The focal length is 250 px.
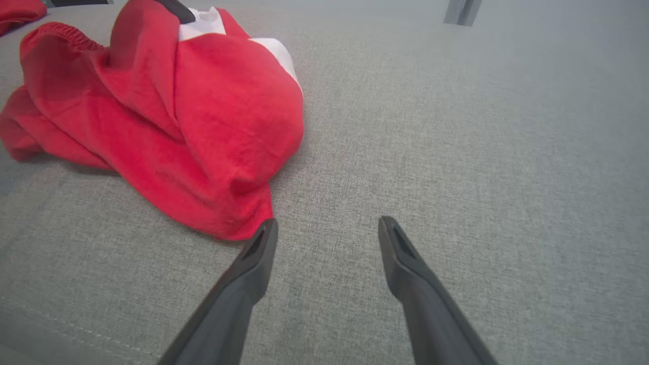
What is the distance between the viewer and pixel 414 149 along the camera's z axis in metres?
0.17

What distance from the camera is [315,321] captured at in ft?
0.39

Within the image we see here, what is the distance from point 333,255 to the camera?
0.13m

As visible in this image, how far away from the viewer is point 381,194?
5.90 inches

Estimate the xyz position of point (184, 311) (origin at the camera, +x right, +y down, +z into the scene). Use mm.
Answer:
(-70, 54, 124)

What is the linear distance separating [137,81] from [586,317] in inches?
10.22

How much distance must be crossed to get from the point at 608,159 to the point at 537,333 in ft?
0.49

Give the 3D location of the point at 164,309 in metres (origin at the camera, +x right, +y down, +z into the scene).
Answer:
(-0.081, 0.054, 0.125)

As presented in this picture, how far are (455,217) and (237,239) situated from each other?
0.12m

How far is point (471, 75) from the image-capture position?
8.99 inches

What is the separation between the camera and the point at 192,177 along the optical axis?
13.4cm

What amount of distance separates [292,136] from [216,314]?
106mm

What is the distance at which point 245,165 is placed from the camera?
0.13 meters

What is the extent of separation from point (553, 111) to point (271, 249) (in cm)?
25.2

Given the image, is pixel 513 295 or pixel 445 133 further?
pixel 445 133

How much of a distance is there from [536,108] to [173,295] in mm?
291

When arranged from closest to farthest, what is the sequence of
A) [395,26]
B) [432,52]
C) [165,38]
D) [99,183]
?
[165,38] < [99,183] < [432,52] < [395,26]

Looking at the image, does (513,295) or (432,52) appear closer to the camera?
(513,295)

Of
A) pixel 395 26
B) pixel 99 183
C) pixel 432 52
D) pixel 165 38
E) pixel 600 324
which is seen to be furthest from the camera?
pixel 395 26

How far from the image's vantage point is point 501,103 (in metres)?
0.20

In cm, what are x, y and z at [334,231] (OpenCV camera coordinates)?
(0.5, 1.6, 13.9)

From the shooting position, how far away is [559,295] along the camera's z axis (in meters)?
0.12

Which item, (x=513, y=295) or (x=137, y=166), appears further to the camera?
(x=137, y=166)
